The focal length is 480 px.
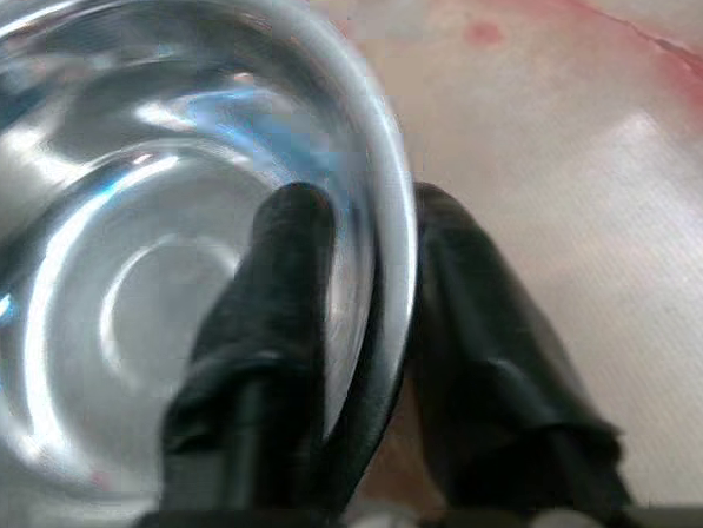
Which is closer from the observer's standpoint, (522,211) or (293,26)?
(293,26)

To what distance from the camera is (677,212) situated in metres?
0.103

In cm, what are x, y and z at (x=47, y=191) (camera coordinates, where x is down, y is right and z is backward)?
(-2.0, -8.4, -13.0)

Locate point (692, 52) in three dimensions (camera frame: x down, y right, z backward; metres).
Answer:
(-0.056, 0.090, -0.125)

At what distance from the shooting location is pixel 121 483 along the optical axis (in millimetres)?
109

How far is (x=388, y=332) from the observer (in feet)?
0.216

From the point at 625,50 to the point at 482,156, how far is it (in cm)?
5.2

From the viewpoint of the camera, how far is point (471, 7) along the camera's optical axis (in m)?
0.160

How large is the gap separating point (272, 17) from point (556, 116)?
3.12 inches

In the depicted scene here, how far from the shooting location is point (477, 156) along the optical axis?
0.127 m

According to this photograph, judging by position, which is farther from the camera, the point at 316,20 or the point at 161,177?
the point at 161,177

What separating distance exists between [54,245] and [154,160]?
0.037 m

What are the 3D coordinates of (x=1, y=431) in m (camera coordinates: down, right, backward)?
(0.041, -0.086, -0.116)

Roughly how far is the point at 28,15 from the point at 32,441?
10.1 centimetres

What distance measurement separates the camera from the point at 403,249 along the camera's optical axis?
2.79 inches

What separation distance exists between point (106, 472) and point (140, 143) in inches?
3.32

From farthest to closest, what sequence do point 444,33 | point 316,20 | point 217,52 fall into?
1. point 444,33
2. point 217,52
3. point 316,20

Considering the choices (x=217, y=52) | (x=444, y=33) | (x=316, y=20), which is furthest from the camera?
(x=444, y=33)

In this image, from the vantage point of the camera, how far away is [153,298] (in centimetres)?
12.3

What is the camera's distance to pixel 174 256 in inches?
4.93

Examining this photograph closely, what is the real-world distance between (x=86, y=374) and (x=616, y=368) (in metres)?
0.122

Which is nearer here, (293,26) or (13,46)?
(293,26)

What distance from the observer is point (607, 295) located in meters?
0.099
